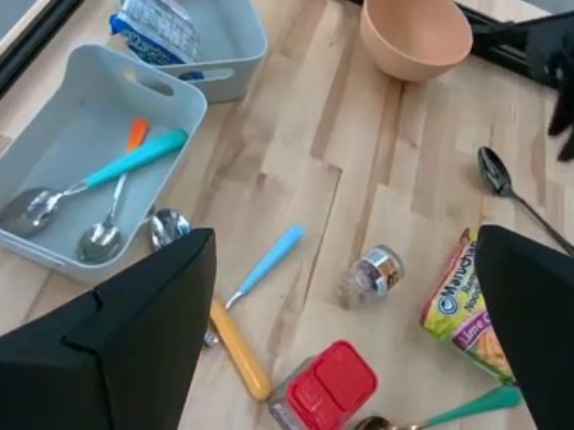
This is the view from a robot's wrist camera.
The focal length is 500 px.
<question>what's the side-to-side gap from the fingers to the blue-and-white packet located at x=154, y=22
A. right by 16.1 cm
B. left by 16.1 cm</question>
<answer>B</answer>
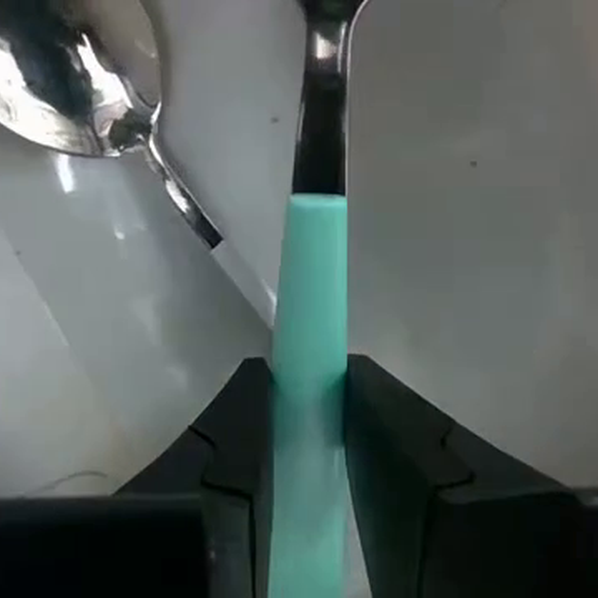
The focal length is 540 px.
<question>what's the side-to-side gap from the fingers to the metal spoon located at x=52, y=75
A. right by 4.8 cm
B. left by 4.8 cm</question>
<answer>B</answer>
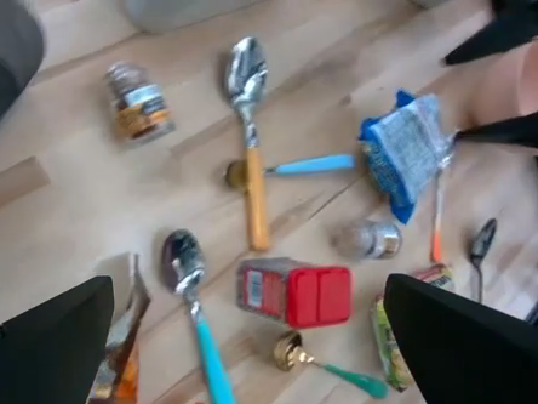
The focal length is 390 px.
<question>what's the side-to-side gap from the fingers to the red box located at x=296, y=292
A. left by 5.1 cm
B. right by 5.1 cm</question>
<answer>B</answer>
